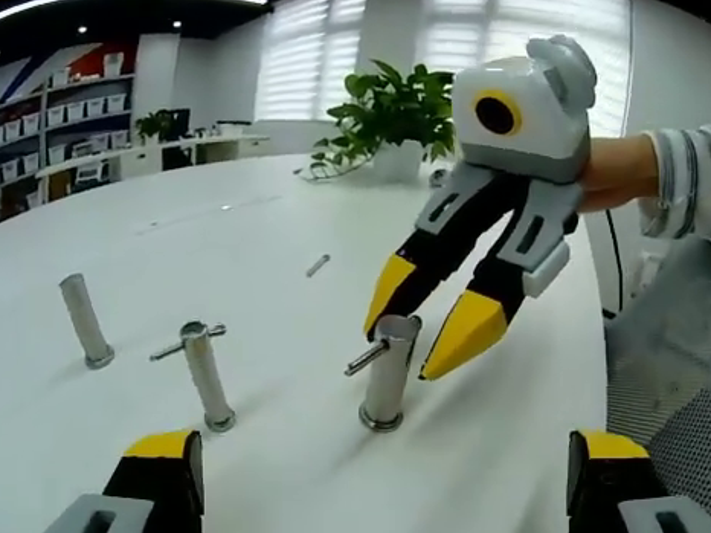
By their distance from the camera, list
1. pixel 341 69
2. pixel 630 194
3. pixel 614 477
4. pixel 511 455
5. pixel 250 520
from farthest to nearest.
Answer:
pixel 341 69 → pixel 630 194 → pixel 511 455 → pixel 250 520 → pixel 614 477

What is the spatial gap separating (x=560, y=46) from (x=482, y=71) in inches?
1.94

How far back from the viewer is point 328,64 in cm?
297.2

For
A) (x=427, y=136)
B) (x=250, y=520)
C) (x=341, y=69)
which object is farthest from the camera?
(x=341, y=69)

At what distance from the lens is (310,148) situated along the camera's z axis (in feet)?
11.08

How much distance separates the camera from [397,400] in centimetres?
15.8

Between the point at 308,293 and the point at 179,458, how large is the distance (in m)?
0.22

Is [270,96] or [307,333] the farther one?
[270,96]

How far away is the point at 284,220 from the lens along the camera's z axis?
484mm

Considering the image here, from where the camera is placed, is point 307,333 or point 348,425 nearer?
point 348,425

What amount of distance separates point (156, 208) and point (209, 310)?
1.307ft

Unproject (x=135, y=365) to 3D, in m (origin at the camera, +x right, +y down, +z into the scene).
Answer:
(-0.156, 0.064, 0.179)

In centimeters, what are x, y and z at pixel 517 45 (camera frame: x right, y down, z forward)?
(119.1, -175.6, 183.1)

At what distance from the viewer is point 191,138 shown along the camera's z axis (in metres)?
3.02

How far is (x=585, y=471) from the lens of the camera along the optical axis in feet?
0.20

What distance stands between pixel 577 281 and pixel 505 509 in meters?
0.40

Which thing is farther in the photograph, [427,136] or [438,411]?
[427,136]

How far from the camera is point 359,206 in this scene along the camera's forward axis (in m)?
0.59

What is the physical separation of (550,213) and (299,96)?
378.6cm

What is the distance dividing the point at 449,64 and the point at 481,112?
270.4 centimetres

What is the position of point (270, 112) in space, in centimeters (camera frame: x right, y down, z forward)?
(-108.8, -195.5, 366.4)

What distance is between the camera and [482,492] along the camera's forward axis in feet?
0.41

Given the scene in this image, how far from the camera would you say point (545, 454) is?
144mm
